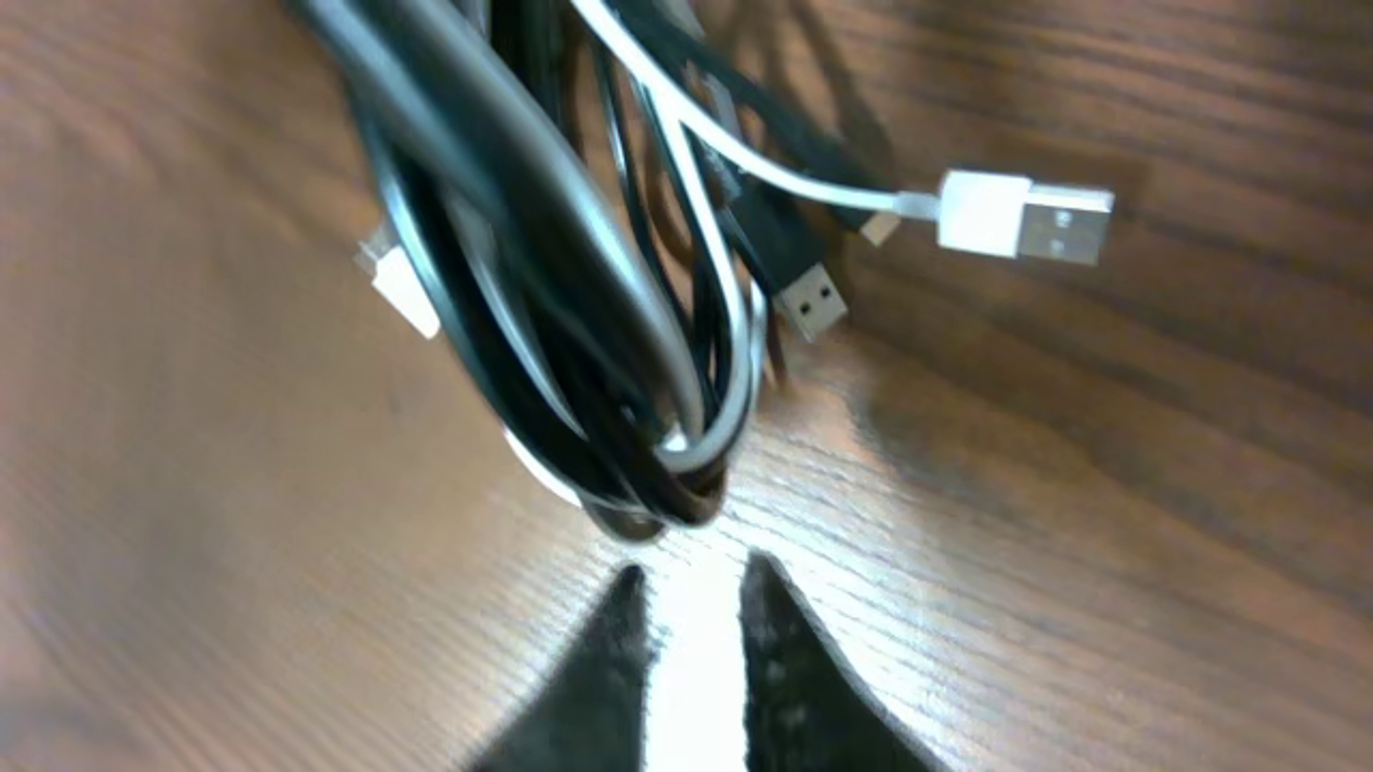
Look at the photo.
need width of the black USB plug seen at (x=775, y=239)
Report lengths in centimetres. 1.6 cm
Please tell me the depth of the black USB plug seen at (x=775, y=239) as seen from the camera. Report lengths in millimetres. 136 mm
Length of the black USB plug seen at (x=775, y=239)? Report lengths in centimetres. 3.4 cm
